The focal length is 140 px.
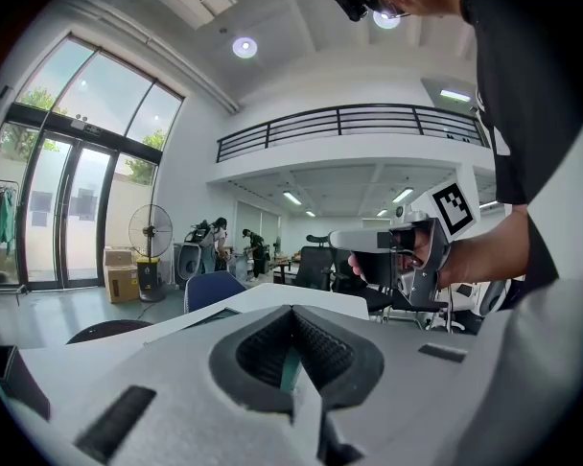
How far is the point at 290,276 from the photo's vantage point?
243.6 cm

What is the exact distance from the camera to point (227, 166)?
315.7 centimetres

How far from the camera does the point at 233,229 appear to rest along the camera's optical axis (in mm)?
4458

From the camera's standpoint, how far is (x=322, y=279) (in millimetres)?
1730

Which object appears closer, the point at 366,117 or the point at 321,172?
the point at 366,117

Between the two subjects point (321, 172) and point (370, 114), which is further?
point (321, 172)

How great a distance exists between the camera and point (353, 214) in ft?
19.595

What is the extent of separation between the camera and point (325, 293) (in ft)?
2.442

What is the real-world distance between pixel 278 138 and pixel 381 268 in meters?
3.501

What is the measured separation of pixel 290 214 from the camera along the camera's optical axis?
6797 mm

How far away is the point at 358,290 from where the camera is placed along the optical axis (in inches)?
62.57

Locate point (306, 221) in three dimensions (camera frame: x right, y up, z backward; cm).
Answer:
(67.0, 54.3, -646.7)

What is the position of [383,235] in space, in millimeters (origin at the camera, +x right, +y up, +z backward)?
(110, -3, -158)

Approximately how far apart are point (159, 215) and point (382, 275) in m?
2.934

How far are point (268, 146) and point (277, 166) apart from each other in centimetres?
74.5

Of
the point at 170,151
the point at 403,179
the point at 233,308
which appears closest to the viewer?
the point at 233,308

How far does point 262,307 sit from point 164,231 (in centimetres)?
250.7

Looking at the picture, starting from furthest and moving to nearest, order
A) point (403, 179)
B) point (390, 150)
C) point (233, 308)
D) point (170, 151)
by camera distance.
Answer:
point (403, 179), point (170, 151), point (390, 150), point (233, 308)

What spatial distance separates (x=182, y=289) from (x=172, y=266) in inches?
19.07

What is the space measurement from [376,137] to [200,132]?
4051 mm

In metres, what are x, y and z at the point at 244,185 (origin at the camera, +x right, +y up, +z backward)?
(-1.534, 1.544, -4.435)

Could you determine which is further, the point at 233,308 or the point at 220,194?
the point at 220,194

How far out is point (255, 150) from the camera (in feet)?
10.367
